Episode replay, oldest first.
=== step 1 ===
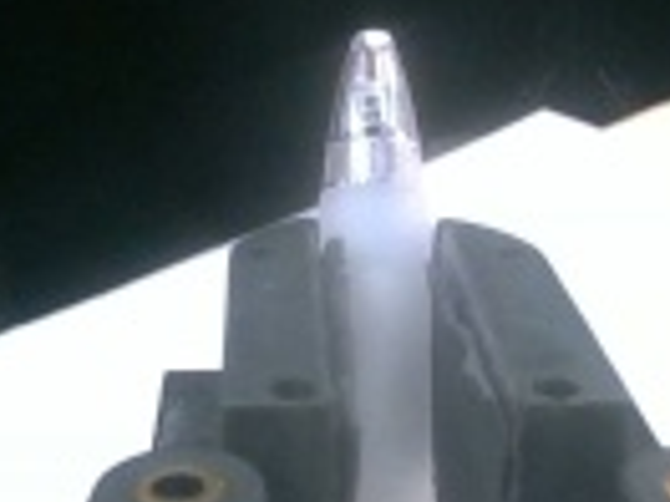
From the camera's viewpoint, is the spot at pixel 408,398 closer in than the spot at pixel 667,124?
Yes.
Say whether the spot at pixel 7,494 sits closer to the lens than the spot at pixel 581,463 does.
No.
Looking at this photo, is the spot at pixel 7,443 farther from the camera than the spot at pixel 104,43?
No.
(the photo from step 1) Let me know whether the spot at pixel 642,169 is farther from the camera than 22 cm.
Yes.
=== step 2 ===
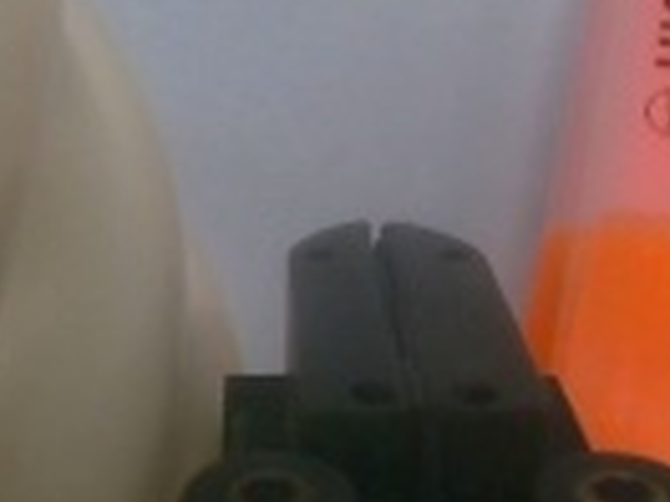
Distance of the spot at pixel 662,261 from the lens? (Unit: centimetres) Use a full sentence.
Relative to the camera, the spot at pixel 662,261 sits at a depth of 11.8 cm.
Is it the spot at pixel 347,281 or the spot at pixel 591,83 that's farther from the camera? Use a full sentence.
Given the spot at pixel 347,281 and the spot at pixel 591,83, the farther one from the lens is the spot at pixel 591,83.
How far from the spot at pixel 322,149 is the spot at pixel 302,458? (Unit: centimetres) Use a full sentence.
Measured point to point, the spot at pixel 302,458 and the spot at pixel 322,149 are 7.8 cm apart.
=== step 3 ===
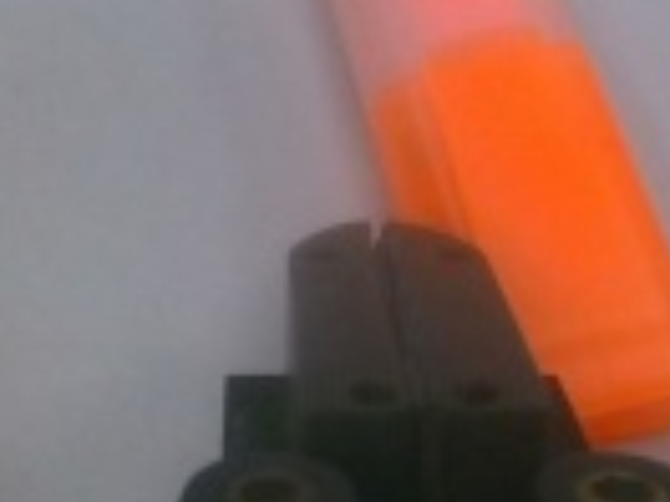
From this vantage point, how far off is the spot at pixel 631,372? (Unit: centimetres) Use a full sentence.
The z-distance from the camera to the spot at pixel 631,372 is 9.9 cm.
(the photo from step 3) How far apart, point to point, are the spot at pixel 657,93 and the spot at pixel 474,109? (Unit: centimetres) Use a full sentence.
Measured in 3D, the distance from the spot at pixel 657,93 to the spot at pixel 474,109 is 2.5 cm.
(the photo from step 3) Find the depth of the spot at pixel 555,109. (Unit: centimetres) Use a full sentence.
The estimated depth of the spot at pixel 555,109 from the camera is 11.7 cm.
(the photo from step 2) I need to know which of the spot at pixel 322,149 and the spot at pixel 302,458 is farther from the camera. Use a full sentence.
Depth comparison of the spot at pixel 322,149 and the spot at pixel 302,458: the farther is the spot at pixel 322,149.
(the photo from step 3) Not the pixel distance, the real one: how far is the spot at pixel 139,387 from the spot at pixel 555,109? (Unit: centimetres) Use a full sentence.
The estimated distance from the spot at pixel 555,109 to the spot at pixel 139,387 is 5.3 cm.
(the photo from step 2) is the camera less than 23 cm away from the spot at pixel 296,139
Yes.
